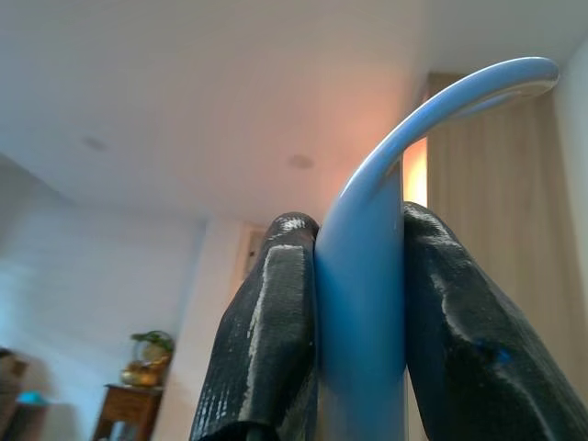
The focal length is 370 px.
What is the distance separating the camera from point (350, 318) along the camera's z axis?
7.3 cm

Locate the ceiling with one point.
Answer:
(185,91)

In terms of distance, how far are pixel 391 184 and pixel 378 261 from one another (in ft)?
0.06

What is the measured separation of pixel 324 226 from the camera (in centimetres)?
8.0

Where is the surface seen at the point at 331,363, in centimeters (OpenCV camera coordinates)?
(0.7, 3.1, 7.7)

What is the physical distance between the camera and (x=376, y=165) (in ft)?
0.26

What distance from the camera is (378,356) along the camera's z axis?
73mm

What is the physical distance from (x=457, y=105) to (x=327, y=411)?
0.07 meters

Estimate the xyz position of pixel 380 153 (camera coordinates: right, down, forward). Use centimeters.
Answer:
(1.9, -1.3, 8.0)

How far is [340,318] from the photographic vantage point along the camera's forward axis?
0.241ft

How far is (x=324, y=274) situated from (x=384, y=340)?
0.02 meters

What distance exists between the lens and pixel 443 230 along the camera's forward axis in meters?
0.09

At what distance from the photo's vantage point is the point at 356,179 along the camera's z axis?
8.3 centimetres

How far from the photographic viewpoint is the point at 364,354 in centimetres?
7.3
